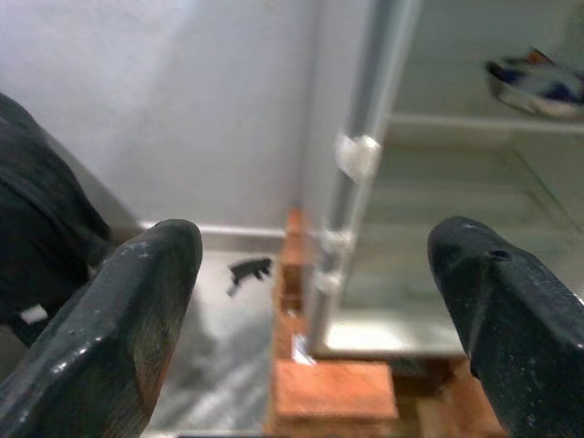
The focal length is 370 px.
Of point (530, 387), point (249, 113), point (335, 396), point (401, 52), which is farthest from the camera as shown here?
point (249, 113)

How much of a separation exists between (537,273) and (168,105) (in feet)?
2.726

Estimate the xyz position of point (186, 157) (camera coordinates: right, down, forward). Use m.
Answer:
(-0.255, -0.150, 0.879)

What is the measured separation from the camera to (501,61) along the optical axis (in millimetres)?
520

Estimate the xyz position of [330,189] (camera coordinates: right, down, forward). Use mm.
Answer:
(44, -38, 455)

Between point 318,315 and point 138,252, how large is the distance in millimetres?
543

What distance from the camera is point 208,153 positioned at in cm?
87.3

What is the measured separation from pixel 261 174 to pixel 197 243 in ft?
2.706

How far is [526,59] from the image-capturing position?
525 mm

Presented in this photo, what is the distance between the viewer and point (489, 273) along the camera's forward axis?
0.243ft

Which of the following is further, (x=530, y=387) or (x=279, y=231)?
(x=279, y=231)

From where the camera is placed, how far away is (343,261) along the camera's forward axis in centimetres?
48.7

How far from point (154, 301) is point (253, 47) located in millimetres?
735

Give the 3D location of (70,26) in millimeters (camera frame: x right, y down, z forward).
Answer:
(-415, -360, 685)

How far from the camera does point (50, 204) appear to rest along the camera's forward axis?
0.517m

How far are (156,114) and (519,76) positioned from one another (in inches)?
26.75

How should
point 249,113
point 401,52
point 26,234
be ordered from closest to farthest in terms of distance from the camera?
point 401,52 < point 26,234 < point 249,113

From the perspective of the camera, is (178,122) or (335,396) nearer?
(335,396)

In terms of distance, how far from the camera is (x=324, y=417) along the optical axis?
64.3 centimetres

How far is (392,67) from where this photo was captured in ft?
1.022

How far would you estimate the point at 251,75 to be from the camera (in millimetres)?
753

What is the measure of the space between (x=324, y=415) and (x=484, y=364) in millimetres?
636

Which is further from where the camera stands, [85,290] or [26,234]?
[26,234]
